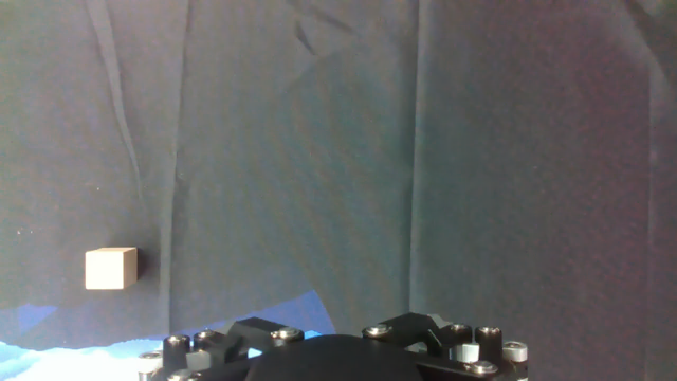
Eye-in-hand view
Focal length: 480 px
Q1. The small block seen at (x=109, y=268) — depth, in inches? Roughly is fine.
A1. 15

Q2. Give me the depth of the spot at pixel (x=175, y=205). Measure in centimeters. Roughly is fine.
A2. 41

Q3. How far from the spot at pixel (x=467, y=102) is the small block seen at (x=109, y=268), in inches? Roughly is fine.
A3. 13

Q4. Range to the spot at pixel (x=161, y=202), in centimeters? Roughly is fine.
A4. 41

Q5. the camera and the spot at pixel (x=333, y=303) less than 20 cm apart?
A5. no

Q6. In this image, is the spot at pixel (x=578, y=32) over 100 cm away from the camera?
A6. no

